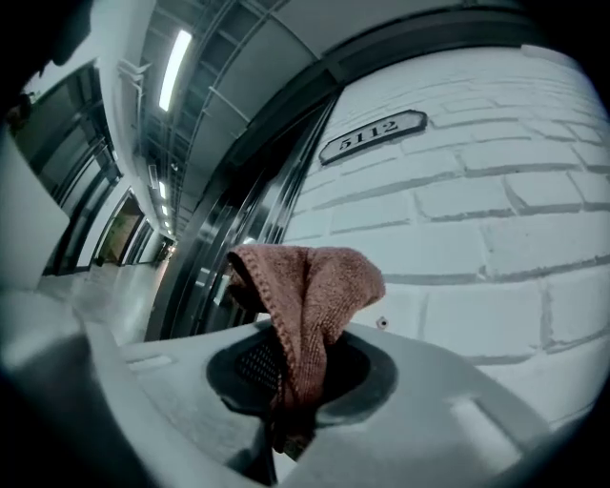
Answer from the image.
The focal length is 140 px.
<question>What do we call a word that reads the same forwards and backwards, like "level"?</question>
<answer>A word that reads the same both ways is called a palindrome.</answer>
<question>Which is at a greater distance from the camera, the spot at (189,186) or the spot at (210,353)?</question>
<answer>spot at (189,186)</answer>
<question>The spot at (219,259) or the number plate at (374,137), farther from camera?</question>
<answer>spot at (219,259)</answer>
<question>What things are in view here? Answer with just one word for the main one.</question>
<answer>Cloth</answer>
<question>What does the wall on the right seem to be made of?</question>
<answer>It seems to be made of bricks or blocks painted white.</answer>
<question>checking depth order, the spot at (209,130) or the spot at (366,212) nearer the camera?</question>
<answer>spot at (366,212)</answer>
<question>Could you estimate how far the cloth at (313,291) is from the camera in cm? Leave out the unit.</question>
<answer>7.8</answer>
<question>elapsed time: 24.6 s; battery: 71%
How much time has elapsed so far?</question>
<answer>24.6 s</answer>
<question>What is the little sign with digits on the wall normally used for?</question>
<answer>identifying a room or address</answer>
